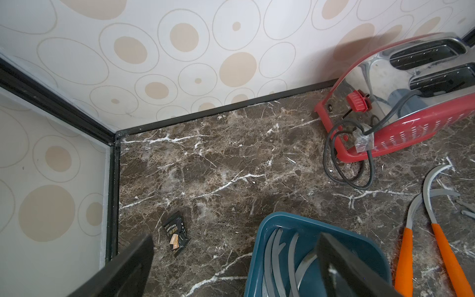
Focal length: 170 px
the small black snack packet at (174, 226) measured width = 41 millimetres
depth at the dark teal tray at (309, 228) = 368 millimetres
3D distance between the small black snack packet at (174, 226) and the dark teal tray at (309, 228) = 309 millimetres
